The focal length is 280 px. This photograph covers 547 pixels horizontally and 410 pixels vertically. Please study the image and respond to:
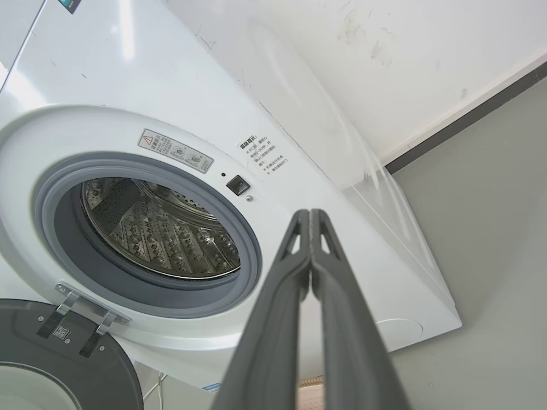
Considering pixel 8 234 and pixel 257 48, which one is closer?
pixel 257 48

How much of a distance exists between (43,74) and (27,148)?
0.121 m

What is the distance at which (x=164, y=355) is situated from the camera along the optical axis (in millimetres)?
623

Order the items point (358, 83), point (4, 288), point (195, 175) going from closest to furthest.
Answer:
point (195, 175) < point (4, 288) < point (358, 83)

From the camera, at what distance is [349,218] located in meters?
0.353

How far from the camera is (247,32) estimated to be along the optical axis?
403mm

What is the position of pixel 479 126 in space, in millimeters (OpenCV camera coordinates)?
(637, -244, 797)

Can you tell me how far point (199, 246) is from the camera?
0.750 meters

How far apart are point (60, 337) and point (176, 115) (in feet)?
1.526

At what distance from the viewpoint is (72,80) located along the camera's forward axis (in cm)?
29.4

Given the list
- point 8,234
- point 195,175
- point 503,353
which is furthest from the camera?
point 8,234

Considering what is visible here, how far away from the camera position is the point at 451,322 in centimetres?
47.2

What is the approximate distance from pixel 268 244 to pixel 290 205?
0.320 feet

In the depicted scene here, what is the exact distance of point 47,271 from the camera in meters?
0.529

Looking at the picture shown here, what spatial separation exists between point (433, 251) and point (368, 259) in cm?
37.0

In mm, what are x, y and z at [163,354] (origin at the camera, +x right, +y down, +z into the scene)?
(-230, 315, 620)

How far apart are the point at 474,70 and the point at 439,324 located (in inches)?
28.45

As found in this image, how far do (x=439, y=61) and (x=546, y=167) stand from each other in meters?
0.405

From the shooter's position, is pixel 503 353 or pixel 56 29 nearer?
pixel 56 29

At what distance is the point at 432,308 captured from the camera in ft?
1.469

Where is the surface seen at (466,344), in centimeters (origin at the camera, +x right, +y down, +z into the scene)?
(34.9, 25.5, 47.1)

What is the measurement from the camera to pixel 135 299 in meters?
0.553

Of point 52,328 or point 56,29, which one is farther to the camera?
point 52,328
